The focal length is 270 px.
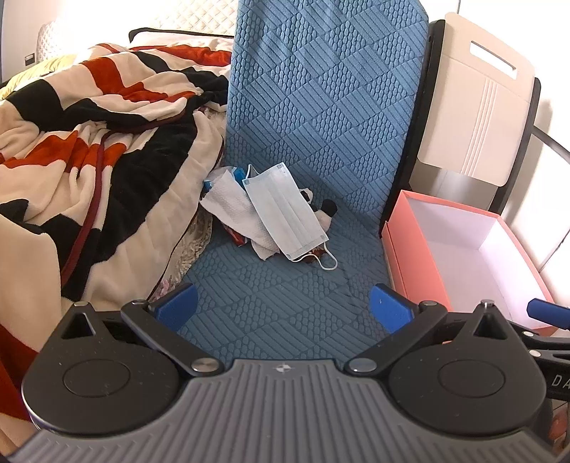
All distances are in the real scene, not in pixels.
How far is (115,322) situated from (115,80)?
0.654 meters

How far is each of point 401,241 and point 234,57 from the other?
0.461 m

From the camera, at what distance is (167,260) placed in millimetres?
352

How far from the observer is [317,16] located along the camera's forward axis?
14.16 inches

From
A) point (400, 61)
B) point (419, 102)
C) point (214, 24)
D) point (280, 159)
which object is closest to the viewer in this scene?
point (400, 61)

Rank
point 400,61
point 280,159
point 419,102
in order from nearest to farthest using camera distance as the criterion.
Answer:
1. point 400,61
2. point 419,102
3. point 280,159

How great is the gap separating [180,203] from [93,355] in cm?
34.6

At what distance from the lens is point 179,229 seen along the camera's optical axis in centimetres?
37.9

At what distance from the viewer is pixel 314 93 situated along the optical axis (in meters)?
0.446

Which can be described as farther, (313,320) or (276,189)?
(276,189)

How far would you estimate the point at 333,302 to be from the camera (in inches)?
16.60

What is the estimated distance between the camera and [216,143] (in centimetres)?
49.2

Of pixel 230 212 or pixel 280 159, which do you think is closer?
pixel 230 212

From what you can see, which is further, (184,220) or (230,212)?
(230,212)

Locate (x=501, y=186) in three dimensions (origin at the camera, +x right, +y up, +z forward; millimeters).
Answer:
(557, 97, 511)

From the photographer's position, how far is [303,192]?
1.703ft

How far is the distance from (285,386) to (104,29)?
1716 millimetres

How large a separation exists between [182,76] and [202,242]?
17.77 inches

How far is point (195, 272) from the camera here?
435 mm

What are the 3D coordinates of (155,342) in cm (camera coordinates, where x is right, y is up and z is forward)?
(-3.8, -3.5, 6.6)

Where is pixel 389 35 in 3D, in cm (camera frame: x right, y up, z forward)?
(18.7, 33.8, 36.0)

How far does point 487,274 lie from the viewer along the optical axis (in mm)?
501

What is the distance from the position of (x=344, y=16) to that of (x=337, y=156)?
0.279m
